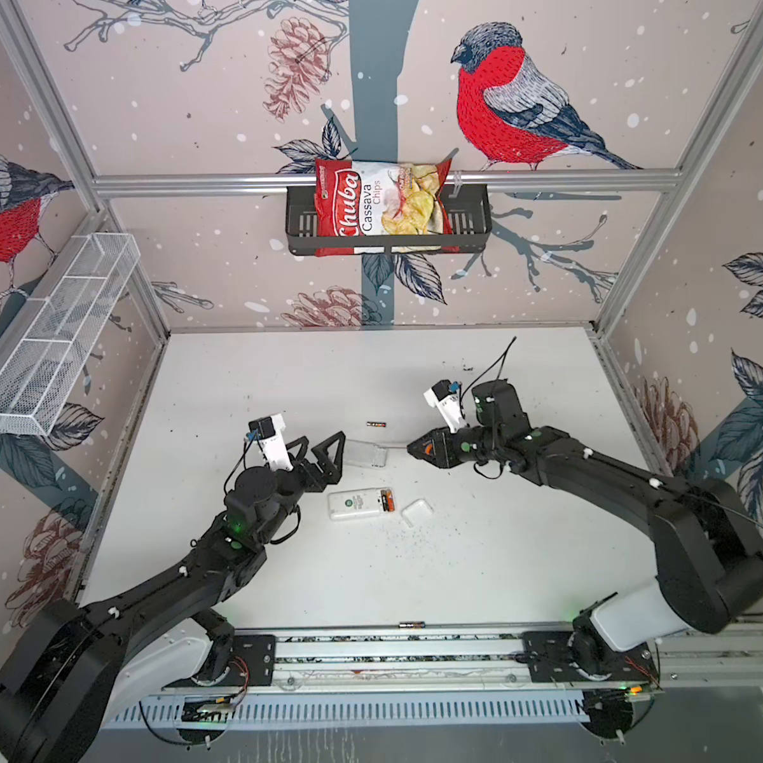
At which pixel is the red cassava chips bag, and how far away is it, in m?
(353, 198), 0.884 m
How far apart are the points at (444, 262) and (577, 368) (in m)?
0.424
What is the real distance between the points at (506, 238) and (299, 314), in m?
0.558
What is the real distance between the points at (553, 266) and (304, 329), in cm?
66.1
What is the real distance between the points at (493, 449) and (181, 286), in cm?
88.2
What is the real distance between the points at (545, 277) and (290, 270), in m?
0.641
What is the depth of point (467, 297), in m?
1.218
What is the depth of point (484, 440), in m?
0.745
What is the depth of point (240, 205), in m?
1.019
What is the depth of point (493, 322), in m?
1.288
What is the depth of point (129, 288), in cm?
113.4
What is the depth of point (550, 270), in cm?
115.5
